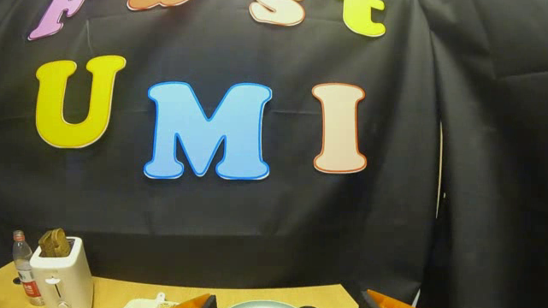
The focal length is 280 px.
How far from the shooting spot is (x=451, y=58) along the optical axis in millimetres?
785

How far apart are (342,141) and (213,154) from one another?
36.7 centimetres

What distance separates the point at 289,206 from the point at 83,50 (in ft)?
2.87

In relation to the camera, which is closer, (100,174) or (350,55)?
(100,174)

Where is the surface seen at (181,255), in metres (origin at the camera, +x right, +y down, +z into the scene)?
(-0.258, 0.308, 0.677)

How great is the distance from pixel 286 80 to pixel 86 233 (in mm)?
782

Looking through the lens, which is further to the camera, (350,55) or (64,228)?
(350,55)

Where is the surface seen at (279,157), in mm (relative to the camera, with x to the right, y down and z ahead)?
(14, 12, 758)

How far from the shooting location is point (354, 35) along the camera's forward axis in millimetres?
858

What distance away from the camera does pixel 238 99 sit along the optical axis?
0.76 metres

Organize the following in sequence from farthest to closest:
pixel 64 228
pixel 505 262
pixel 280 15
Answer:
pixel 280 15
pixel 64 228
pixel 505 262

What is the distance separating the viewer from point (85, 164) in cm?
65.7

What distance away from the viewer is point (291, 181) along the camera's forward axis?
75.2cm

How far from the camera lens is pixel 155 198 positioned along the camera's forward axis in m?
0.69

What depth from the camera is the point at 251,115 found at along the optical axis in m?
0.76

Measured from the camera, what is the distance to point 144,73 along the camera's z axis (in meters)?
0.72

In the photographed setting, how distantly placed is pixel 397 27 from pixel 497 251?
0.94 m

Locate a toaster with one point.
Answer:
(61, 276)

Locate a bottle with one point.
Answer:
(26,277)
